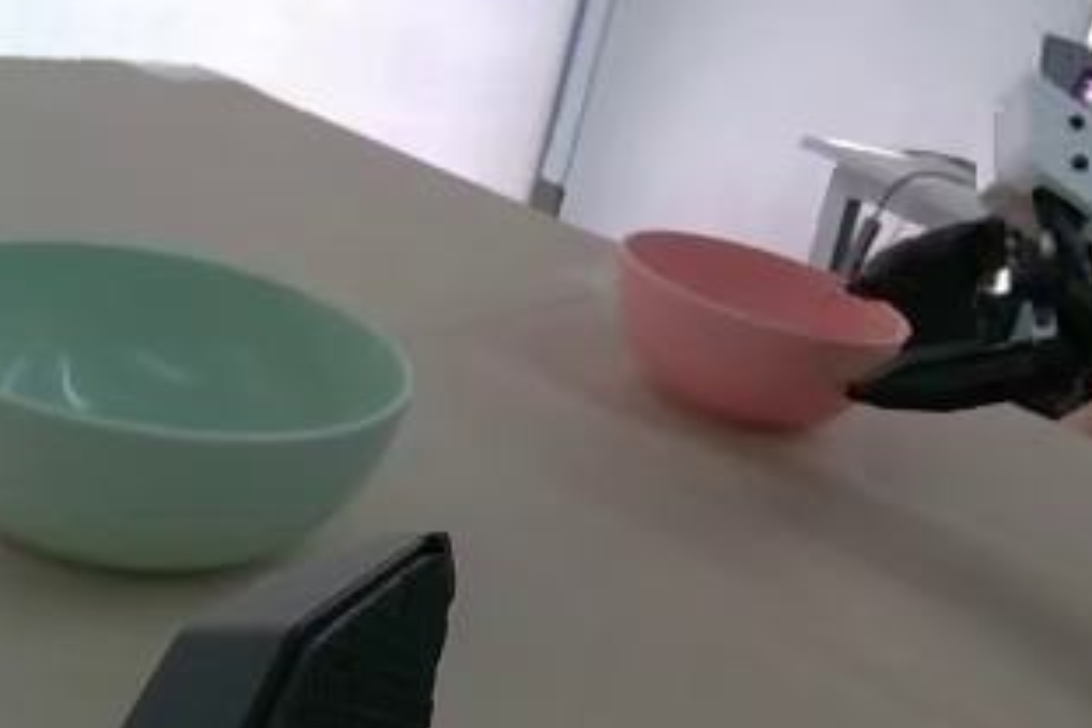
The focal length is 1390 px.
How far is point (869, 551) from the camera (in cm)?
51.1
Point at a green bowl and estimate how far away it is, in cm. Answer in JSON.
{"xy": [141, 397], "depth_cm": 42.9}
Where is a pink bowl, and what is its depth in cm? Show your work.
Position in the image: (743, 330)
Edge pixels: (620, 296), (859, 376)
Size in the image = √((859 − 620)² + (376 − 296)²) = 252 px
Actual size ≈ 10.7 cm
Depth = focal length × actual size / size in the image = 1390 × 10.7 / 252 = 59.0 cm
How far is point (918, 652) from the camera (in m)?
0.446
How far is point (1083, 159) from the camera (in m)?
0.490
